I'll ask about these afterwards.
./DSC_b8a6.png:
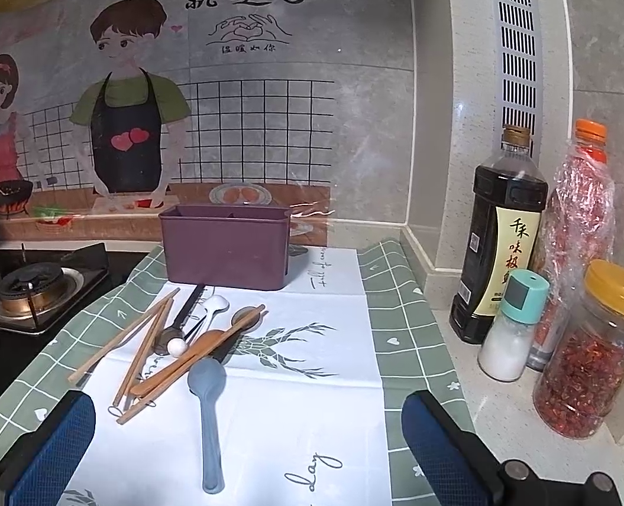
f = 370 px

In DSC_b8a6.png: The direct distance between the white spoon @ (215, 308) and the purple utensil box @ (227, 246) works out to 9 centimeters.
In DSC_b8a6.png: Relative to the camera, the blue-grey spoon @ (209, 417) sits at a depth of 28 centimeters.
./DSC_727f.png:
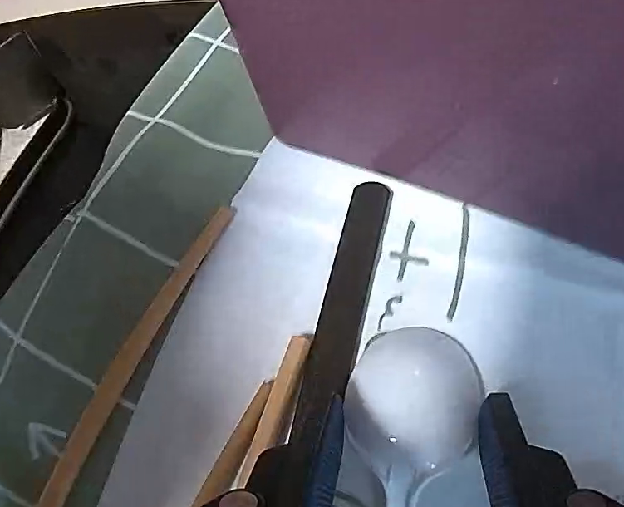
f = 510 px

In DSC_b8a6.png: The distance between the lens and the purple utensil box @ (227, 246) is 50 centimeters.
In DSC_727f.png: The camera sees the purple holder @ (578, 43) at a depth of 8 centimeters.
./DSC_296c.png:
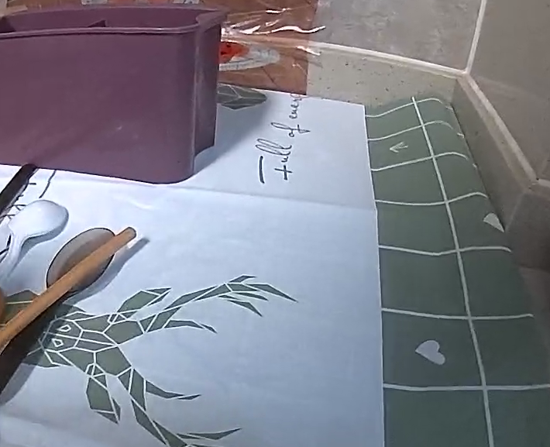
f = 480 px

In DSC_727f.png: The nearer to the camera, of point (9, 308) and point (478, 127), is point (478, 127).
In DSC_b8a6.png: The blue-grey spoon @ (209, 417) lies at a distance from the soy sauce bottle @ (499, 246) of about 35 centimeters.
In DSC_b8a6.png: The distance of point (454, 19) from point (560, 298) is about 35 centimeters.
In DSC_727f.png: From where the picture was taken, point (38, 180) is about 21 centimeters away.
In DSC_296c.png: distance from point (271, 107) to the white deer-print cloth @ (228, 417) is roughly 30 centimeters
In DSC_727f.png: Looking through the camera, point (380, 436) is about 12 centimeters away.
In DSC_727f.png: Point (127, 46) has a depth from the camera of 25 centimeters.
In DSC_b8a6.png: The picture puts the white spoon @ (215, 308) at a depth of 46 centimeters.
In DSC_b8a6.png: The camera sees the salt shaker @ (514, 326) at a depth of 34 centimeters.
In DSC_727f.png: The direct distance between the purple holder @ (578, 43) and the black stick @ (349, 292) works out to 9 centimeters.
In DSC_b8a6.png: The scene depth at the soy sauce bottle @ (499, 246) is 37 centimeters.
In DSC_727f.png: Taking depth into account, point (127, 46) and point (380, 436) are 23 centimeters apart.
